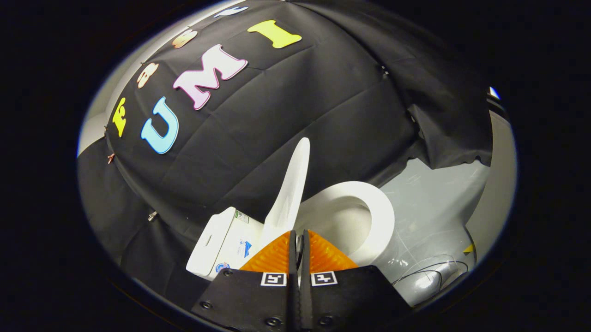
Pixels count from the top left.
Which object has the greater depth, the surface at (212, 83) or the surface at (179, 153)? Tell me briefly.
It's the surface at (179, 153).
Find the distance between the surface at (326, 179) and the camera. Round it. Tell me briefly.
Maybe 22 centimetres.
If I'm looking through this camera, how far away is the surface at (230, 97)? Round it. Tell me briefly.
Around 14 centimetres.
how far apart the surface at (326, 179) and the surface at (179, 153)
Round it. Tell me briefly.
Approximately 22 centimetres.
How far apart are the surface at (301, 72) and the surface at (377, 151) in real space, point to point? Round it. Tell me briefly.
About 18 centimetres, straight-line.
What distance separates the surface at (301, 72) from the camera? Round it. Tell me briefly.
That's 14 centimetres.
